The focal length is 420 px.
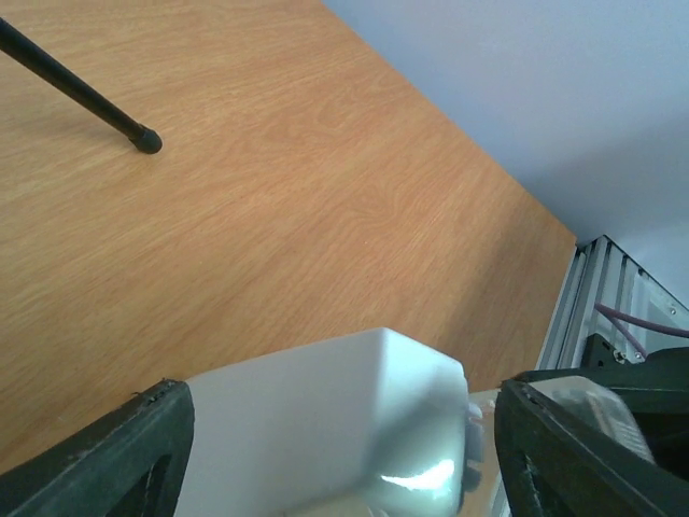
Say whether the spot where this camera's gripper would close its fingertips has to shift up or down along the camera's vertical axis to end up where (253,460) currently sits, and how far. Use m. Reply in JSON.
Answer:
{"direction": "down", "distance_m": 0.021}

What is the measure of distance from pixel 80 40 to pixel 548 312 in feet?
1.743

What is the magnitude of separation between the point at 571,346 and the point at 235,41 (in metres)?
0.494

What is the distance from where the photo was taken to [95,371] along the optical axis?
0.242 m

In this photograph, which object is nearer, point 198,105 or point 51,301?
point 51,301

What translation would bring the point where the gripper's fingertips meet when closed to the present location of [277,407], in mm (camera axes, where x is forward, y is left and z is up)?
(23, 19, -9)

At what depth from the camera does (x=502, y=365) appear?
389 mm

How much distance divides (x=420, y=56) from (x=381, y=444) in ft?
2.027

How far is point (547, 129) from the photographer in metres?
0.562

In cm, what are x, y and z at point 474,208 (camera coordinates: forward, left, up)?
(50.4, -15.9, 5.6)

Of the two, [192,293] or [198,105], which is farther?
[198,105]

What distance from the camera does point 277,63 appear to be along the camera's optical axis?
18.86 inches

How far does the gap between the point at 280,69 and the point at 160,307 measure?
1.044 ft

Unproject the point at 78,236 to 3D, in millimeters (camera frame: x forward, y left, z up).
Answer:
(278, 175, 13)

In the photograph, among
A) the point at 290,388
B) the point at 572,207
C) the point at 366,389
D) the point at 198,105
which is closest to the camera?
the point at 366,389

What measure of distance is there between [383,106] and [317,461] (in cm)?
50.4

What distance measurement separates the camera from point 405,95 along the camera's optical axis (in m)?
0.572

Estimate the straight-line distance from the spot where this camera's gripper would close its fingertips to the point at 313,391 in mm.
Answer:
16

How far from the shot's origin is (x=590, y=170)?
0.559 metres

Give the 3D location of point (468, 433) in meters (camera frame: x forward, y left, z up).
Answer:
(0.095, -0.029, -0.040)

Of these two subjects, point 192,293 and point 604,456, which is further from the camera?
point 192,293

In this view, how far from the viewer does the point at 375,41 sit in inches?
24.56

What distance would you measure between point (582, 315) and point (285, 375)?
467 mm

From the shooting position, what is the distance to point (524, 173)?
0.606m

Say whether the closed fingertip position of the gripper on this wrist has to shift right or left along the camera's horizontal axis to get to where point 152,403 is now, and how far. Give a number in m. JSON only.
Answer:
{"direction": "left", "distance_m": 0.037}

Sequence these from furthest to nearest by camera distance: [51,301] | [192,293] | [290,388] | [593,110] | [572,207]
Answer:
[572,207]
[593,110]
[192,293]
[51,301]
[290,388]

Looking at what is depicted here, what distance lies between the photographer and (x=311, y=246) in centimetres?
36.2
